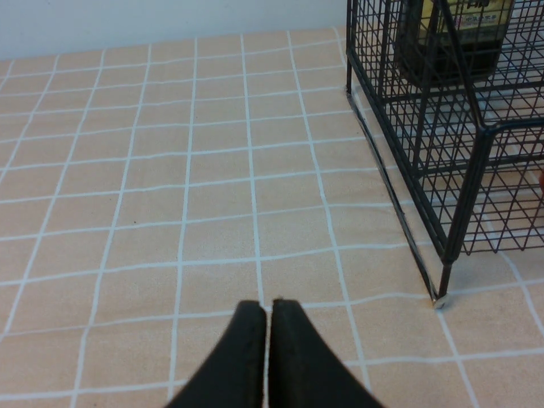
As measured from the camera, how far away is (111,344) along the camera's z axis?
273mm

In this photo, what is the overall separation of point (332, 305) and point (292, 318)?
19.0cm

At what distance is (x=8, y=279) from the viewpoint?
310 mm

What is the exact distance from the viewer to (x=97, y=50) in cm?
54.9

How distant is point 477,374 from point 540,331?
4.6 centimetres

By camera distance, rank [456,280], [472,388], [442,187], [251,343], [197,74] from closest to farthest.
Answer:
[251,343] → [472,388] → [456,280] → [442,187] → [197,74]

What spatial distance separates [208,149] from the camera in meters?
0.407

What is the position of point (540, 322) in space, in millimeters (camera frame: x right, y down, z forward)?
(142, 63, 276)

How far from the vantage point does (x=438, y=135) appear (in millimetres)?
406

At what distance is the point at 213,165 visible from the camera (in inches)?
15.35

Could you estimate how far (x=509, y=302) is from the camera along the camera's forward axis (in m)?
0.286

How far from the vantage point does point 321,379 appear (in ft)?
0.266

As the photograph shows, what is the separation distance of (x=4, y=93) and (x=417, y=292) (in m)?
0.421

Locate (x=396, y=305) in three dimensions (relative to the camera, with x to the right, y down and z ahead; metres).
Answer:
(0.069, 0.057, 0.286)

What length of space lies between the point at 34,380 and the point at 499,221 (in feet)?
0.944

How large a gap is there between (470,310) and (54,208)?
27.9cm

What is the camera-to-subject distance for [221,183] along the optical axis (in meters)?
0.373

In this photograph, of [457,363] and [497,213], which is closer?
[457,363]

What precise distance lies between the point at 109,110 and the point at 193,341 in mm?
263

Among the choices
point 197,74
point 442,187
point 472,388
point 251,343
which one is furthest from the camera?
point 197,74

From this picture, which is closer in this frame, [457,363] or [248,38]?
[457,363]

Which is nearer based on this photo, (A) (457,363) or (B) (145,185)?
(A) (457,363)

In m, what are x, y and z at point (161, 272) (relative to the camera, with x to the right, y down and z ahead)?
(-0.067, 0.042, 0.311)
